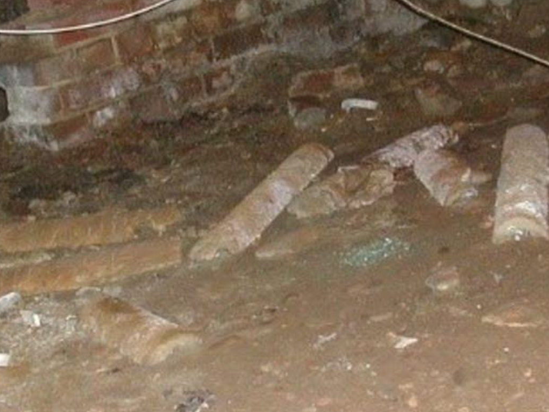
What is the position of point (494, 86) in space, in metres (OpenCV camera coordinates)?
(0.83, -0.45, 4.21)

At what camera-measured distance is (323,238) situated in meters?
3.18

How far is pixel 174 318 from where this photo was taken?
2.84m

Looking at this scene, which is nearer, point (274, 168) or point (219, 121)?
point (274, 168)

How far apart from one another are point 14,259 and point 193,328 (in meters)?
0.85

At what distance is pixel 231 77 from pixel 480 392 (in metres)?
2.76

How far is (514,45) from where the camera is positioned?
451 centimetres

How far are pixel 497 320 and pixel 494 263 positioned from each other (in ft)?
1.00

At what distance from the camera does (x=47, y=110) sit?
169 inches

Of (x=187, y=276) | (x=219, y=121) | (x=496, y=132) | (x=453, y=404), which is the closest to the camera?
(x=453, y=404)

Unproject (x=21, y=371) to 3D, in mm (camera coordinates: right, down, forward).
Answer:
(-620, 405, 2696)

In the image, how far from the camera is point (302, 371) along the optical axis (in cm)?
247

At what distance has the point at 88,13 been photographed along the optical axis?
171 inches

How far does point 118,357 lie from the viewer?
8.86ft

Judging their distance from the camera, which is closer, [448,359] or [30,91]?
[448,359]

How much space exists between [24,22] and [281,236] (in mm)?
1649

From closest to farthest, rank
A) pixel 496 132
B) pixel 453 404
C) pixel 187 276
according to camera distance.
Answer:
pixel 453 404 < pixel 187 276 < pixel 496 132

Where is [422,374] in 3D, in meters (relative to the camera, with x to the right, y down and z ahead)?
(0.31, 0.36, 2.37)

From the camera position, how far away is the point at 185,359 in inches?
103

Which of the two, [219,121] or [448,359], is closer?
[448,359]

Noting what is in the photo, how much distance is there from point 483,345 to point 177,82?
2.47 meters

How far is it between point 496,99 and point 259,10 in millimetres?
1240

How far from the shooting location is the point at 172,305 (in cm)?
291
